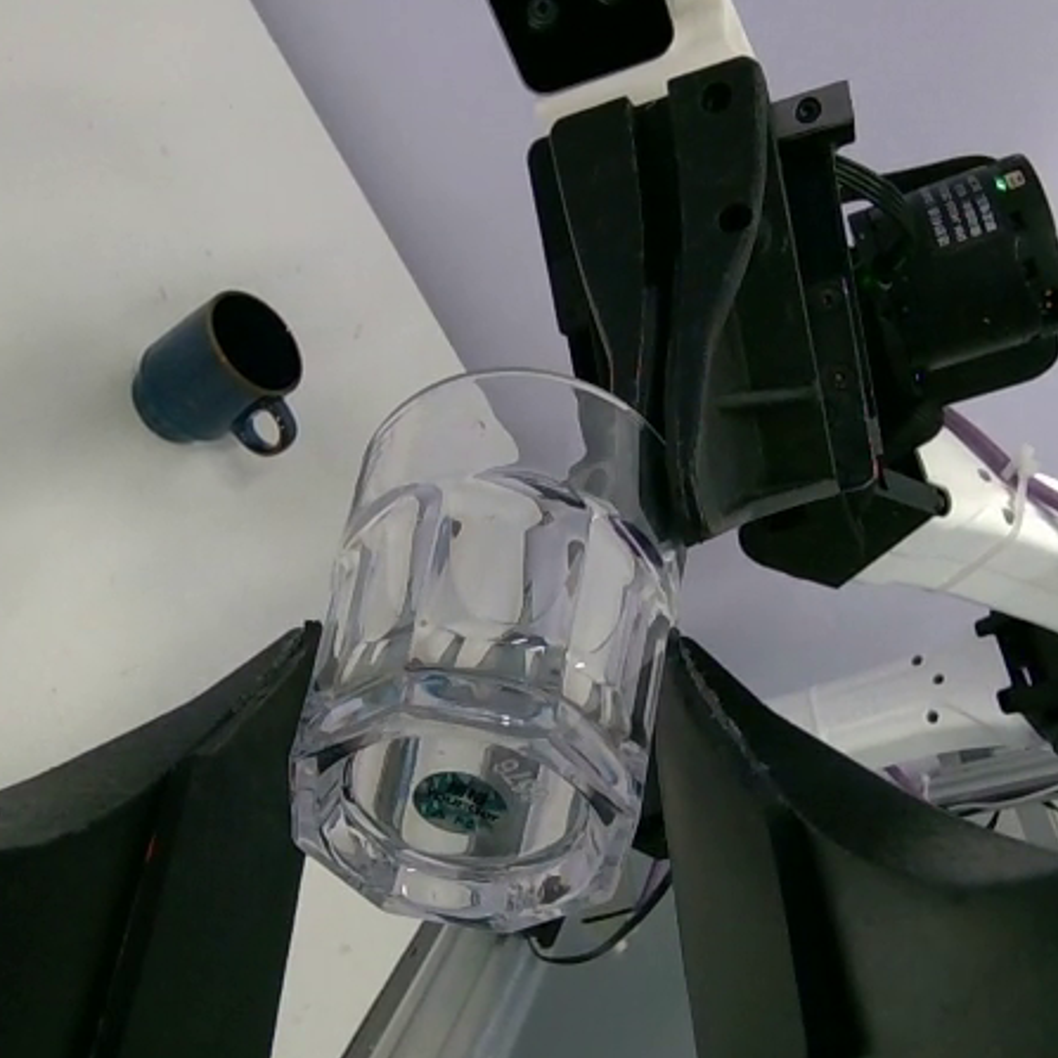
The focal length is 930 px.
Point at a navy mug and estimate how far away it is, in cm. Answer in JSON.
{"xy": [226, 370], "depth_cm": 47.5}
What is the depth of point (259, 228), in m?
0.663
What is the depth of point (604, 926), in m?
0.692
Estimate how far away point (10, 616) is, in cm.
41.6
